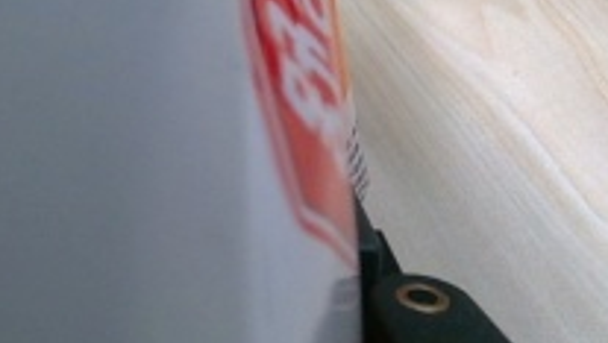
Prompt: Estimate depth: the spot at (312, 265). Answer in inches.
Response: I'd estimate 3.0 in.

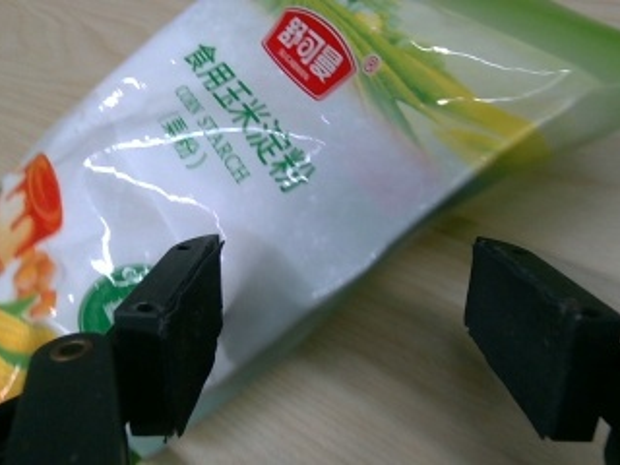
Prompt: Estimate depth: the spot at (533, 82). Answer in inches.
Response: I'd estimate 4.0 in.

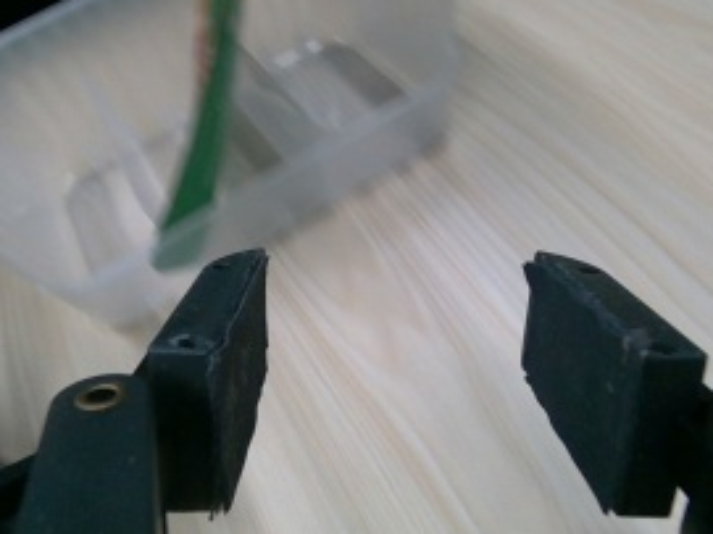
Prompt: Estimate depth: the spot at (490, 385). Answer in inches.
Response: I'd estimate 9.4 in.

